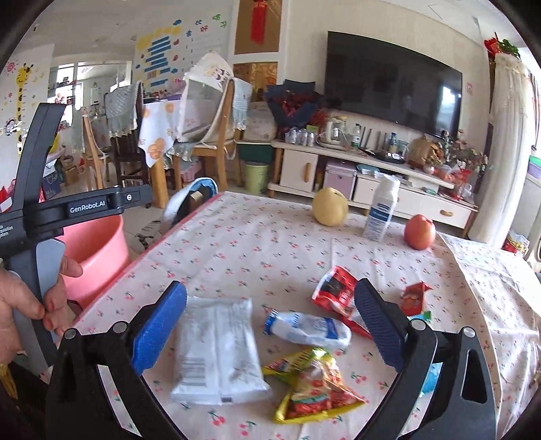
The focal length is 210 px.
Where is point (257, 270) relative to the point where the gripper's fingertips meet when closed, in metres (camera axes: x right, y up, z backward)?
(-0.024, -0.034, -0.183)

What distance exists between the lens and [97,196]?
0.342ft

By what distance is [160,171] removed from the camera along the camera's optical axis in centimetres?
126.9

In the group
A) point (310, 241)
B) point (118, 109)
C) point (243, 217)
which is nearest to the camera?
point (310, 241)

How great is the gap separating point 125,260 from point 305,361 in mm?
337

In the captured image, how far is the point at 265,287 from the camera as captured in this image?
284 mm

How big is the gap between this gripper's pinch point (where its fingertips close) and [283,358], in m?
0.111

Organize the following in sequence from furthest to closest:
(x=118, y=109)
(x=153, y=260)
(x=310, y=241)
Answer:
1. (x=118, y=109)
2. (x=310, y=241)
3. (x=153, y=260)

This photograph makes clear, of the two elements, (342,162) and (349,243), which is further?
(342,162)

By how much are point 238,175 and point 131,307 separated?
5.411ft

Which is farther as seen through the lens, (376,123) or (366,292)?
(376,123)

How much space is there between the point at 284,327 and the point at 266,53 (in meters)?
1.913

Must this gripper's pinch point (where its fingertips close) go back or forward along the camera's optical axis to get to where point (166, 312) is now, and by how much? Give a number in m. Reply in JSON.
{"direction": "back", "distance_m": 0.048}

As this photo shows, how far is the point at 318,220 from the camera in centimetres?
45.4

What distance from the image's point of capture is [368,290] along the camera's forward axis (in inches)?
3.57

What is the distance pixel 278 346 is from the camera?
0.205m

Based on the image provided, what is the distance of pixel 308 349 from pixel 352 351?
2.54 inches

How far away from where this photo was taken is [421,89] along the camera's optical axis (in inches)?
41.93

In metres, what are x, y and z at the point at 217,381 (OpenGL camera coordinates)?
(-0.050, -0.143, -0.145)

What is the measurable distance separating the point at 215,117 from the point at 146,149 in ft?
1.644

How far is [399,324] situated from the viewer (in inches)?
2.55

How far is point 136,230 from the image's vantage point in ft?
3.789

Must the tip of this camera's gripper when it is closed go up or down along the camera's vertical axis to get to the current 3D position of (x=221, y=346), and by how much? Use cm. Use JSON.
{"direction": "down", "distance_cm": 8.6}

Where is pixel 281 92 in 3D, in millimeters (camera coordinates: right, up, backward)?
(75, 995, -1359)

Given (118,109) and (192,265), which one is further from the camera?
(118,109)

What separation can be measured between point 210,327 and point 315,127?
1.547m

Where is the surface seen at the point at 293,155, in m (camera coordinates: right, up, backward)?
(0.151, 0.489, -1.420)
